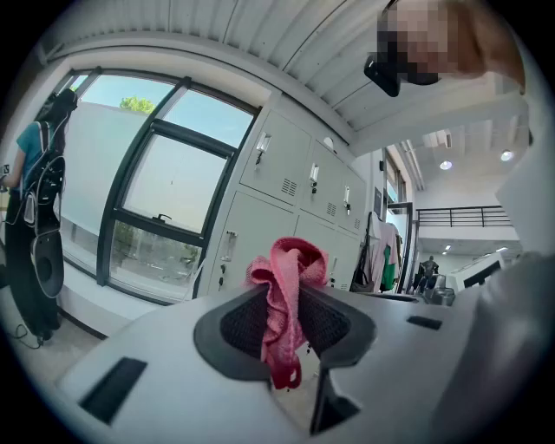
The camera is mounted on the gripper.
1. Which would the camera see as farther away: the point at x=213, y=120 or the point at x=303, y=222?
The point at x=213, y=120
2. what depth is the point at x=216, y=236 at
425 millimetres
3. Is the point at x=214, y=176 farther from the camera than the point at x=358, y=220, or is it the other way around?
The point at x=214, y=176
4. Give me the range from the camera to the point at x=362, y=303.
61 millimetres
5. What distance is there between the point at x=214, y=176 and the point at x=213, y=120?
613 millimetres
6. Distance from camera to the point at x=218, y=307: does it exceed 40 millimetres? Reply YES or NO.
YES
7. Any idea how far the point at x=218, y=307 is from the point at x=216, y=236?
409 millimetres
